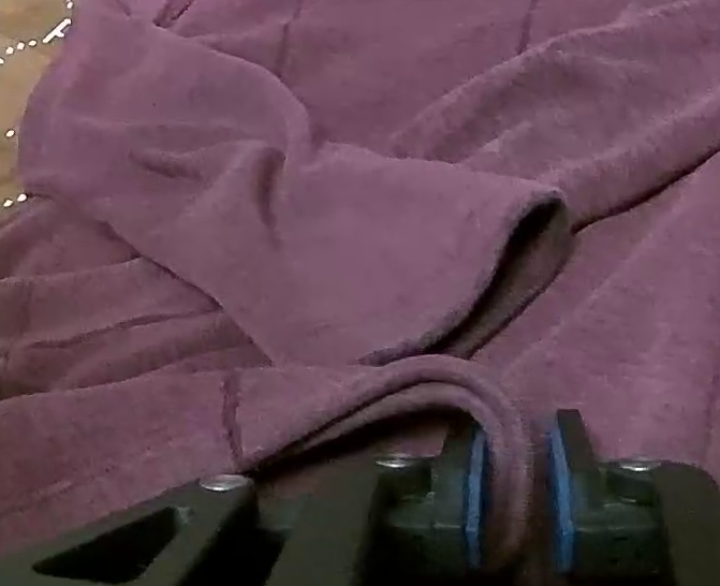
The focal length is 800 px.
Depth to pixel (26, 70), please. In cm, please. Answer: 48.4 centimeters.
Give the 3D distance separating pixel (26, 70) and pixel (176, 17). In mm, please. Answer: 132 millimeters.
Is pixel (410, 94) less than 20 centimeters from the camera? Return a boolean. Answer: False
